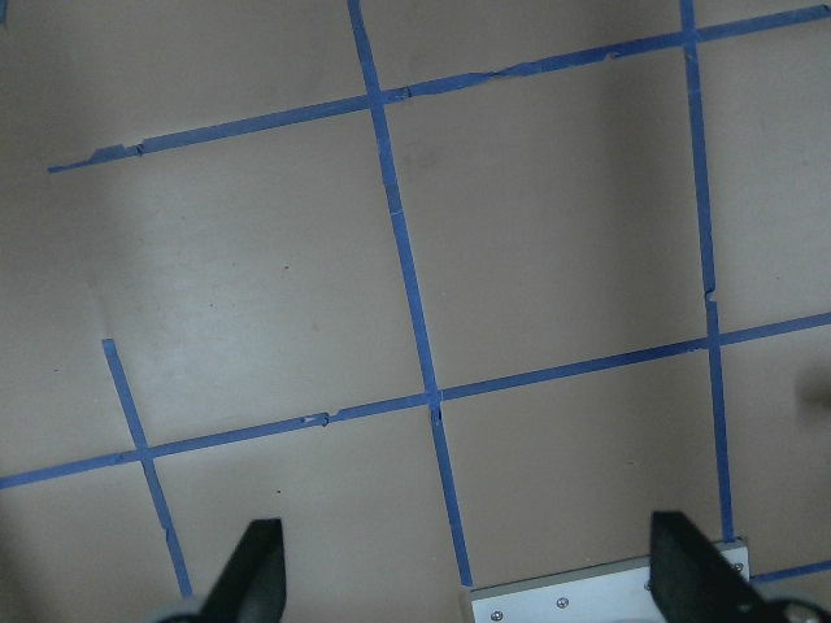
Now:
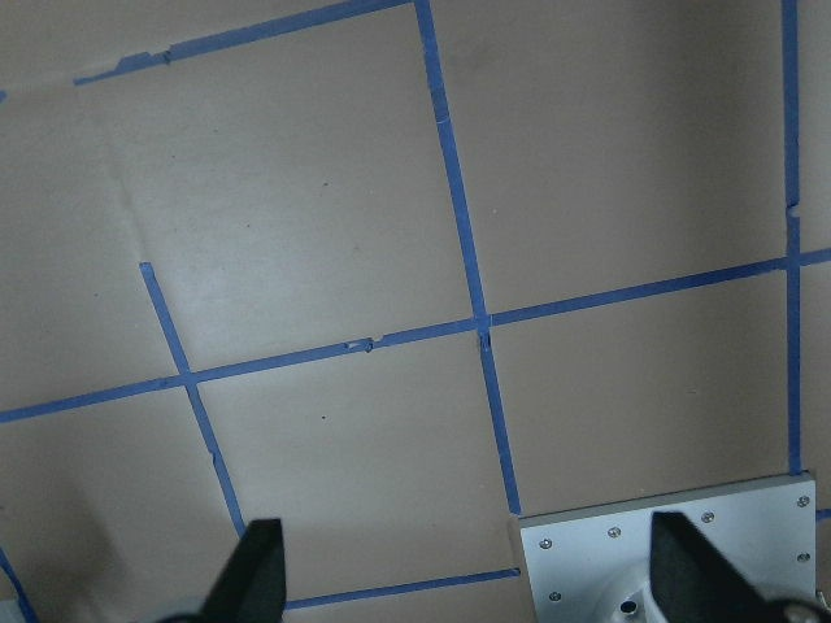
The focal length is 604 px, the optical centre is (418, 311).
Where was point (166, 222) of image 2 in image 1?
[131, 301]
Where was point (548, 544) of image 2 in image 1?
[499, 616]
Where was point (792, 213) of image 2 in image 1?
[710, 298]
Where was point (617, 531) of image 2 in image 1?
[565, 601]
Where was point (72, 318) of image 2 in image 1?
[30, 393]
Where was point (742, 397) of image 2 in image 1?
[676, 467]
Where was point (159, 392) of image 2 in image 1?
[114, 467]
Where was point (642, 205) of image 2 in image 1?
[577, 290]
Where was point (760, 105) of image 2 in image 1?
[677, 204]
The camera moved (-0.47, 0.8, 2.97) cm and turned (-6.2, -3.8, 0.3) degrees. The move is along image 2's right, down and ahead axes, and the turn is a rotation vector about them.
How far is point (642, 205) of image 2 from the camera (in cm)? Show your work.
In image 1: (577, 290)
Lens distortion: small
With the camera's turn undone = (577, 290) rotated by (6.2, 3.8, -0.3) degrees = (622, 222)
Disparity in x = 622 − 642 = -20 px
Pixels from centre = 622 − 418 = 204 px
Depth = (focal length × move right − pixels from centre × move ahead) / disparity = (604 × (-0.47) − 204 × 2.97) / (-20) = (-283.88 − 605.88) / (-20) = -889.76 / (-20) = 44.5 cm
